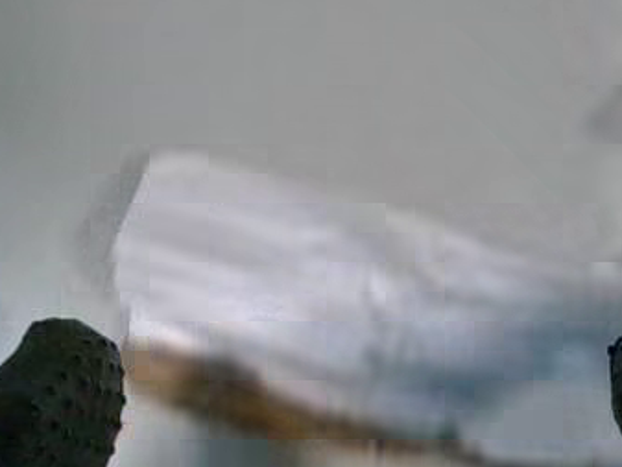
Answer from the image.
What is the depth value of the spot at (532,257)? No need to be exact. Around 14 cm.
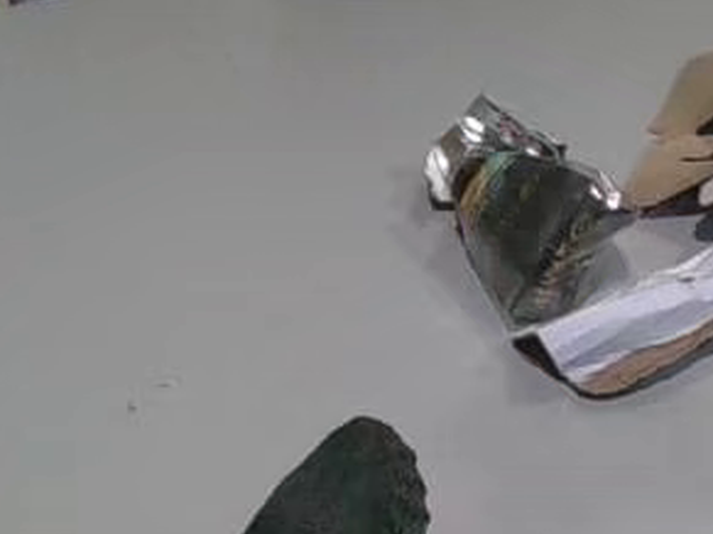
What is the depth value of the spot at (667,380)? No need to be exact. Around 28 cm.
